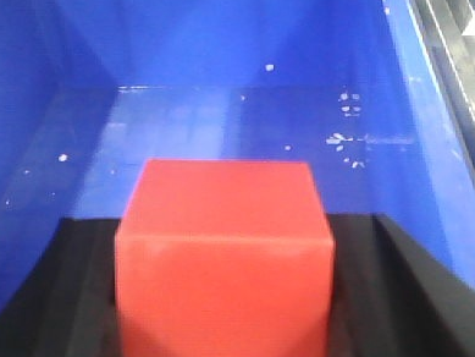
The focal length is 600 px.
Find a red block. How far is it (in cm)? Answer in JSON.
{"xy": [225, 279], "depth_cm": 9.5}
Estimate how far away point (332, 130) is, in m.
0.558
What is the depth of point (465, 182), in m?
0.272
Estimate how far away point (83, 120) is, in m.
0.598
